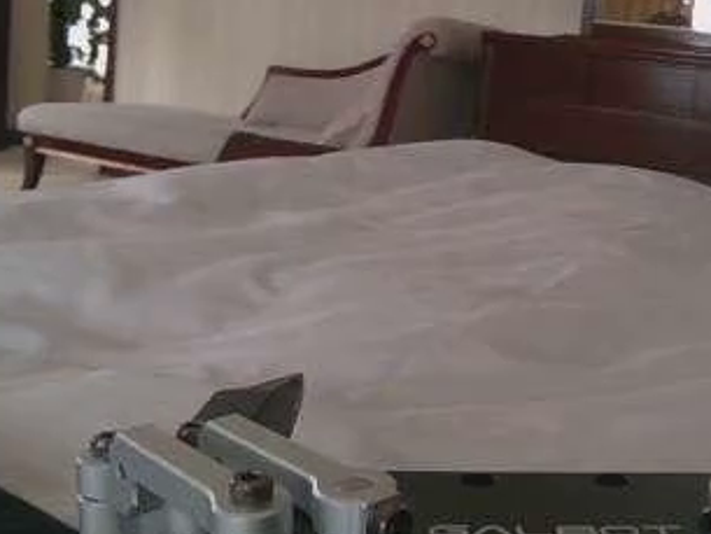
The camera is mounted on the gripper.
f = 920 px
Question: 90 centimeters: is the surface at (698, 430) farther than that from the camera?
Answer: No

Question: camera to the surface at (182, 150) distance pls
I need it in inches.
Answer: 138.5 inches

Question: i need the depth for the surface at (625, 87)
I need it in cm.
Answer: 293.1 centimeters

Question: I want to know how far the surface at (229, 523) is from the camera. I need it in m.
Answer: 0.130 meters

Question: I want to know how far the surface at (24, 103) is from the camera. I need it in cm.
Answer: 519.5 centimeters

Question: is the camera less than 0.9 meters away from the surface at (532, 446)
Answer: Yes

